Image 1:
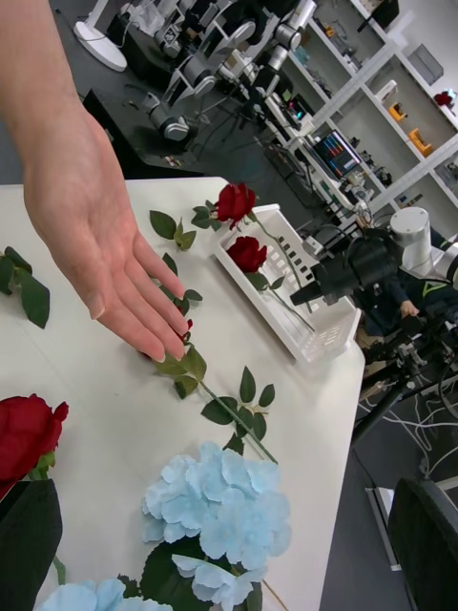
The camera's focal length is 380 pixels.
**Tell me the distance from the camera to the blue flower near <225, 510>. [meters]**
Depth: 0.36 m.

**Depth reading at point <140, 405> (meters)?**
Around 0.48 m.

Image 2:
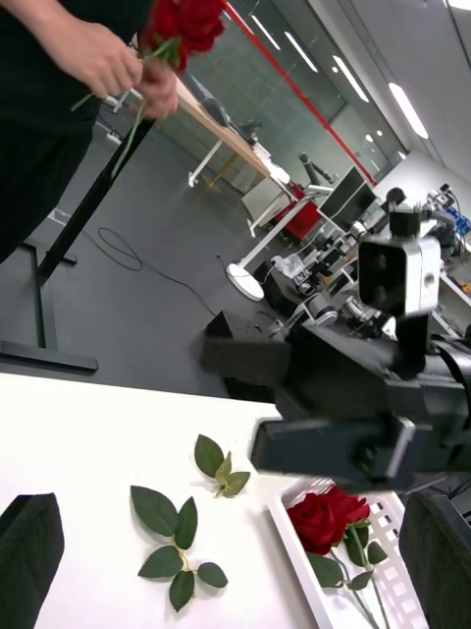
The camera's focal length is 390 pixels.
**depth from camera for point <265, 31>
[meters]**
I'd estimate 5.25 m.

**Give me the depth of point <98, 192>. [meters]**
It's roughly 1.59 m from the lens.

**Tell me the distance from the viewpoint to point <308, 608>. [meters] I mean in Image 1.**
I'd estimate 0.48 m.

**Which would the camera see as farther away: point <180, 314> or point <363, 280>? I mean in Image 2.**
Point <180, 314> is further.

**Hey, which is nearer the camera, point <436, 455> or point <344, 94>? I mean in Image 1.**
Point <436, 455> is closer to the camera.

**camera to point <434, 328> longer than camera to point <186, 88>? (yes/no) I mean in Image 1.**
no

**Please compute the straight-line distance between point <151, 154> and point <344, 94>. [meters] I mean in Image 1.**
About 4.51 m, straight-line.

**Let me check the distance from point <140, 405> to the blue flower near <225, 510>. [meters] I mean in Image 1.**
Close to 0.18 m.

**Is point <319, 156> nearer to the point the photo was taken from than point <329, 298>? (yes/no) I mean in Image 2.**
no

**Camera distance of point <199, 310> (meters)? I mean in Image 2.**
I'd estimate 2.81 m.

